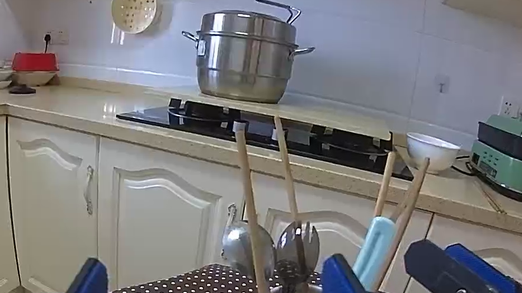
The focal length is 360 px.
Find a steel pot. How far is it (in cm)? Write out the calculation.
Pixel: (245, 57)
Opposite edges: (197, 72), (295, 41)
Size in the image = √((295 - 197)² + (72 - 41)²) = 103 px
Actual size ≈ 29.2 cm
Distance = focal length × actual size / size in the image = 360 × 29.2 / 103 = 102.1 cm
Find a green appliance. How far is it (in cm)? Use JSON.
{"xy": [516, 158], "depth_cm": 66.3}
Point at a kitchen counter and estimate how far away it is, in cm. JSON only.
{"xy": [69, 110], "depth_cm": 100.5}
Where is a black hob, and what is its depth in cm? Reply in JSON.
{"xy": [258, 127], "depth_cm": 89.9}
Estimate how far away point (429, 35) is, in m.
1.020
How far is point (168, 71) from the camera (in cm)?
143.0
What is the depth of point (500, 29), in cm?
90.2
